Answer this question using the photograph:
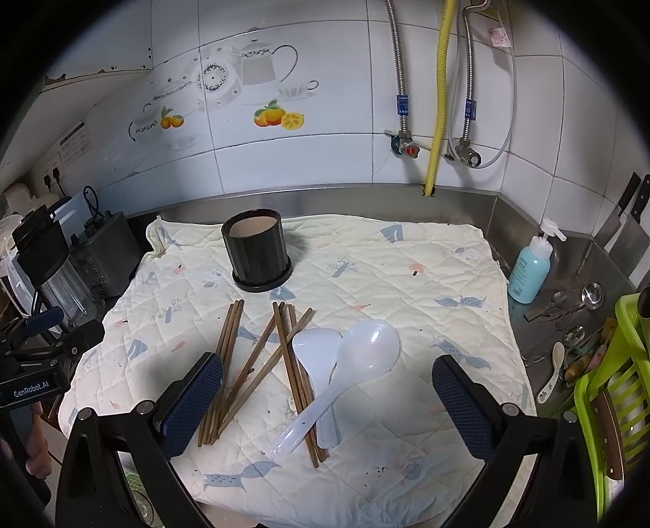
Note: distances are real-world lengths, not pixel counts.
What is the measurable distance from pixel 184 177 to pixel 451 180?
1.990 feet

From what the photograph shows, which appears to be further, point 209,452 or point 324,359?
point 324,359

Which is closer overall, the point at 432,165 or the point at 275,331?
the point at 275,331

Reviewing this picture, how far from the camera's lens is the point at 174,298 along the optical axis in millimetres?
420

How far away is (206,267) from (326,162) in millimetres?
332

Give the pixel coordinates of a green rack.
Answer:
[609,386]

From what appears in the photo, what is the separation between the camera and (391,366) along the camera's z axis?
29.8cm

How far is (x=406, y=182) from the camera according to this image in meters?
0.49

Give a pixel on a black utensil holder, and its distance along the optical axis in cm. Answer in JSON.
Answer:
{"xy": [257, 252], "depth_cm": 37.6}

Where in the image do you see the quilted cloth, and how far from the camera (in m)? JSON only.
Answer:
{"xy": [406, 292], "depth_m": 0.397}

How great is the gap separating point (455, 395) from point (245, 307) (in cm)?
36.6

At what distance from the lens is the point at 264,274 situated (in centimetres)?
40.8

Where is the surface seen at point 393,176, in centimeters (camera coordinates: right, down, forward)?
(14.2, -22.0, 48.0)

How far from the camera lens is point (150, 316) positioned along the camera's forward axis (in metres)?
0.39

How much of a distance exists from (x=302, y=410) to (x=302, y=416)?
0.01 meters

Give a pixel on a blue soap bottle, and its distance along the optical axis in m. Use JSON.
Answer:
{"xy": [529, 268], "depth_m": 0.326}

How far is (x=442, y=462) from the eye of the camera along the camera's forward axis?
0.632 feet

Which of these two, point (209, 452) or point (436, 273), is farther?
point (436, 273)

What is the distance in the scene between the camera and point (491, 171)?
44.3 cm

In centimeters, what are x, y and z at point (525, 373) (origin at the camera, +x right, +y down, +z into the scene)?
(29.1, 13.5, 25.8)

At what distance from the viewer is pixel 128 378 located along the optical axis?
284mm
